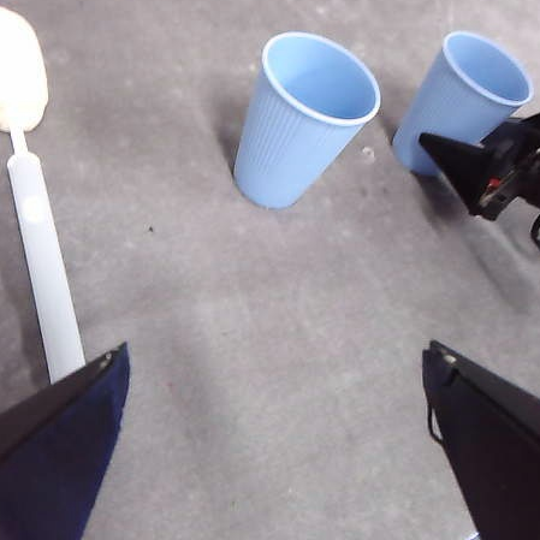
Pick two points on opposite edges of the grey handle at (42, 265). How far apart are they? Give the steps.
True span: about 1.8 cm
Endpoints: (28, 268), (62, 262)
Span in pixels = sqrt((62 - 28)^2 + (268 - 262)^2) = 35 px
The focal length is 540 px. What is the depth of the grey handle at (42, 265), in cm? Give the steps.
Distance = focal length * true span / span in pixels = 540 * 1.8 / 35 = 27.8 cm
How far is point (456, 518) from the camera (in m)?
0.33
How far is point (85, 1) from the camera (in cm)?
46.9
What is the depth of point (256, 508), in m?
0.29
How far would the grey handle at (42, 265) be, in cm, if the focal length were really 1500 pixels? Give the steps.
Distance = focal length * true span / span in pixels = 1500 * 1.8 / 35 = 77.1 cm
